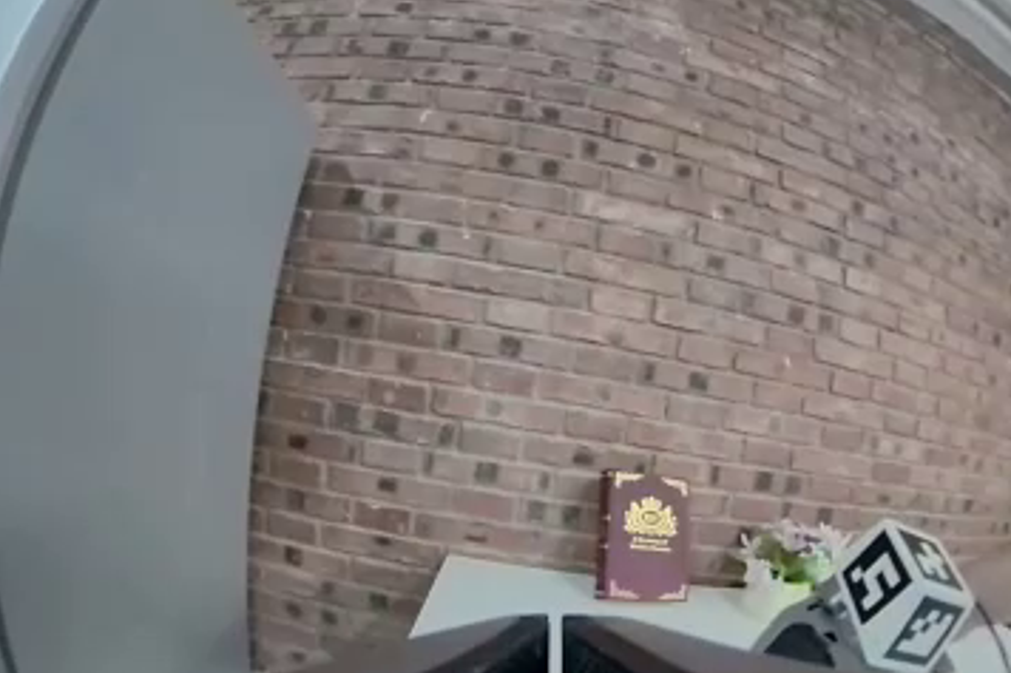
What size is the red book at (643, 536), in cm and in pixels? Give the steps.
Physical size ≈ 21.5 cm
Opposite edges: (643, 475), (643, 600)
Size in pixels = 600 - 475 = 125 px
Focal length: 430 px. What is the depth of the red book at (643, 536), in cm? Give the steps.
Distance = focal length * physical size / size in pixels = 430 * 21.5 / 125 = 74.0 cm
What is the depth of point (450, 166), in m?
0.747
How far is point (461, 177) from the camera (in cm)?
74.9
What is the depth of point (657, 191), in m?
0.775
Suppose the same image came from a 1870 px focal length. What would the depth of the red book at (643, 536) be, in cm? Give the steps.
Distance = focal length * physical size / size in pixels = 1870 * 21.5 / 125 = 321.6 cm
